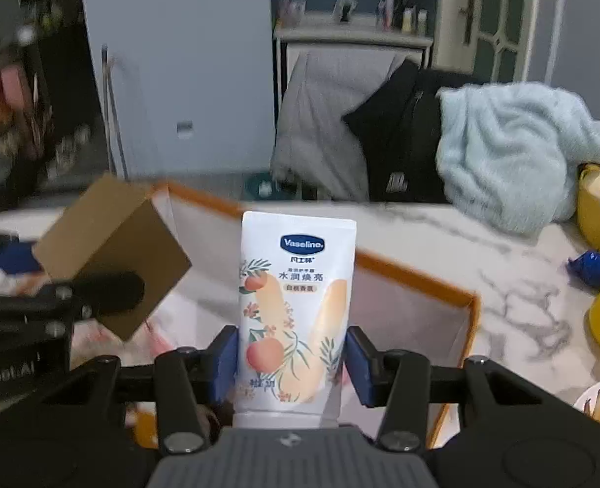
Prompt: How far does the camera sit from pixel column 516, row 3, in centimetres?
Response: 95.8 centimetres

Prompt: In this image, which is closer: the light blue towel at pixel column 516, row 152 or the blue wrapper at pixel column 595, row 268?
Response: the blue wrapper

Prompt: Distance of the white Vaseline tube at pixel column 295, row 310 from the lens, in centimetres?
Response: 13.3 centimetres

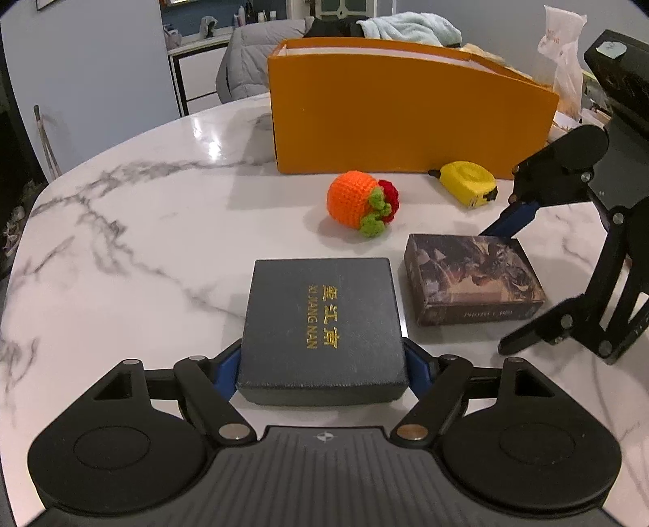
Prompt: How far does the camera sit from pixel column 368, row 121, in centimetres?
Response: 24.0 centimetres

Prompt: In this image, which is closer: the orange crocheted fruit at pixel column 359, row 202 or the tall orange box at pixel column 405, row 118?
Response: the orange crocheted fruit

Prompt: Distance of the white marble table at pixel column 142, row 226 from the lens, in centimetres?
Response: 23.8 centimetres

